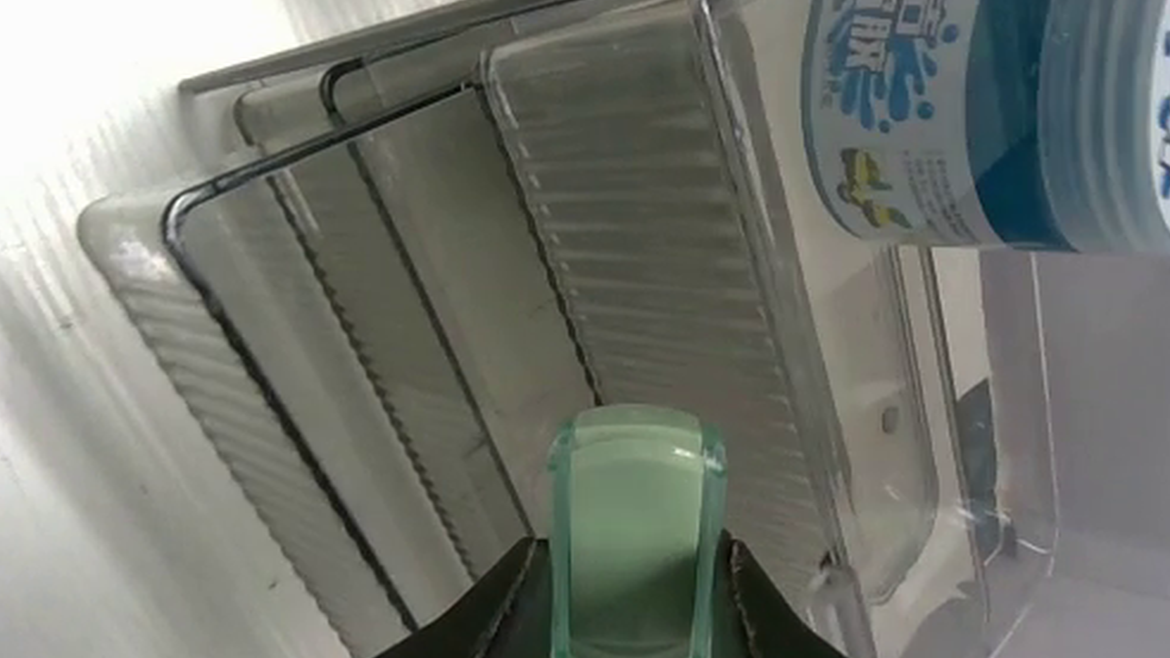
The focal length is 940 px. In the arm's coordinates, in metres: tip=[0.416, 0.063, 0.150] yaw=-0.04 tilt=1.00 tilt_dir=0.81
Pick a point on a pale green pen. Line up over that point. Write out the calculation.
Pale green pen: pixel (636, 559)
Spot straight below the gripper: (632, 559)
Offset right in the picture ≈ -0.008 m
Offset up in the picture ≈ 0.004 m
Picture right, in the arm's axes = (cos(yaw), sin(yaw)) = (cos(-0.04), sin(-0.04)) = (0.999, -0.040)
Picture up, in the arm's axes = (-sin(yaw), cos(yaw)) = (0.040, 0.999)
Move = offset right × picture right + offset up × picture up = -0.008 × (0.999, -0.040) + 0.004 × (0.040, 0.999) = (-0.008, 0.004) m
Target = tip + move = (0.416, 0.063) + (-0.008, 0.004) = (0.408, 0.067) m
Distance to move = √((-0.008)² + 0.004²) = 0.009 m
Lined up before the move (within 0.02 m)? 0.009 < 0.02, so yes
